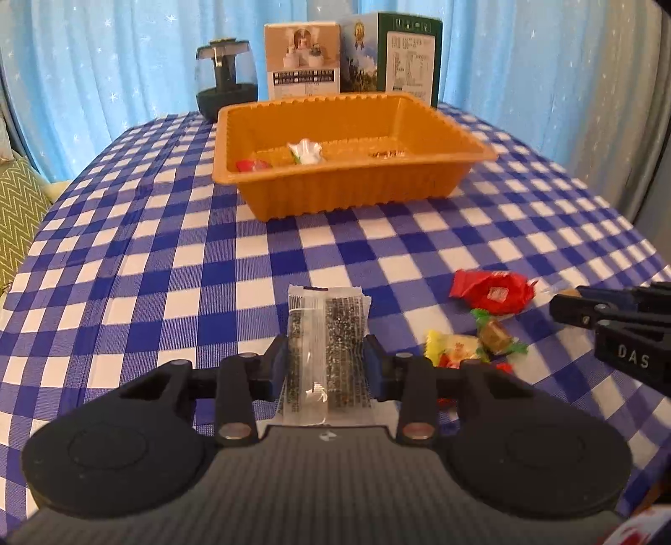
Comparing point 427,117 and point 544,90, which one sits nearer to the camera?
point 427,117

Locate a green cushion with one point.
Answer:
(17, 218)

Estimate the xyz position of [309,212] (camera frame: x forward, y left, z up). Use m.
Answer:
(0.295, 0.016, 0.050)

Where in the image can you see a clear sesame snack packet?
(325, 336)

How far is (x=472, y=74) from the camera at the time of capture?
2.339 ft

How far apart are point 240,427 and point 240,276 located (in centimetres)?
18.3

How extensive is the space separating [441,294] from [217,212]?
0.739 ft

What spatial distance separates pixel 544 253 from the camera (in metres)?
0.255

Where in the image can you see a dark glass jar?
[227, 80]

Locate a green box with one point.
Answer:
(399, 59)

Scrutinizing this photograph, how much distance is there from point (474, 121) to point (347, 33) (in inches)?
12.29

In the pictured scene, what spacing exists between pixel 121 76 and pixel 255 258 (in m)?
0.940

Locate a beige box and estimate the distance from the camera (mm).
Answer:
[302,61], 472 mm

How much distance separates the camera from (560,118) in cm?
73.6

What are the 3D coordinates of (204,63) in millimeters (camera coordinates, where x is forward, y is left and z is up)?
(475, 235, 385)

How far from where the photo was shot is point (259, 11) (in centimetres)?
62.7

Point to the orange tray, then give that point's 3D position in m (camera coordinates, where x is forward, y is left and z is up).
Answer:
[336, 193], at (0.279, -0.008, 0.065)

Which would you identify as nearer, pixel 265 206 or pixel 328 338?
pixel 328 338

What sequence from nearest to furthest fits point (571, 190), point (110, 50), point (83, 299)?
point (83, 299)
point (571, 190)
point (110, 50)

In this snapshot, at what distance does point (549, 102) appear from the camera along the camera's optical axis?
687 millimetres

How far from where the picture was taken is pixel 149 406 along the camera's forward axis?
6.2cm

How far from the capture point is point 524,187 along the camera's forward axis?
0.351m

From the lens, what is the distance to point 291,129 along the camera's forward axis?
0.392 meters
